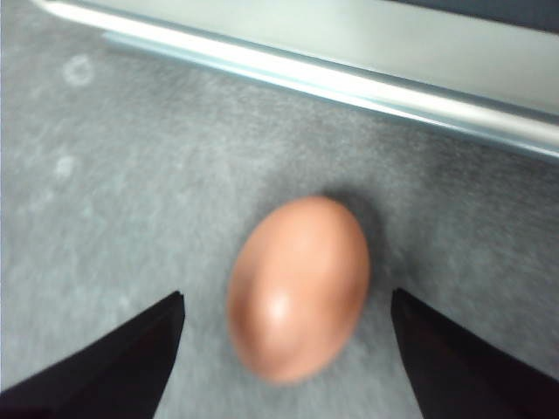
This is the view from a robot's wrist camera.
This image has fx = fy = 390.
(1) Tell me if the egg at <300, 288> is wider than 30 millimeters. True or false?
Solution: True
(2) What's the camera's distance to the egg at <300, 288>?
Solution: Approximately 11.8 centimeters
